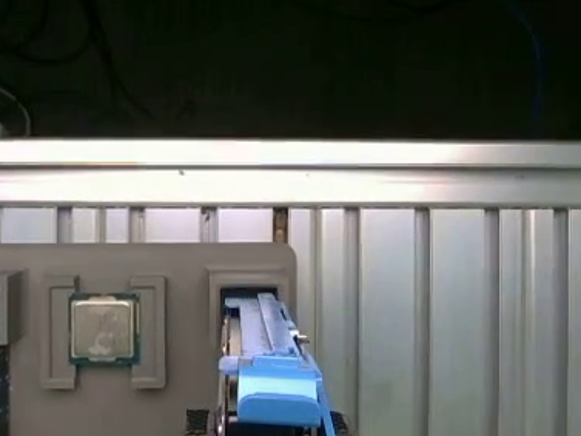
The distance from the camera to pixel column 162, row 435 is 33 centimetres.
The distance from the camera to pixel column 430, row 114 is 121 centimetres.
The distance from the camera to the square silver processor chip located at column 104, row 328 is 31 centimetres.
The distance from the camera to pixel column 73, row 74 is 113 centimetres.
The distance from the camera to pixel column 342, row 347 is 35 centimetres.
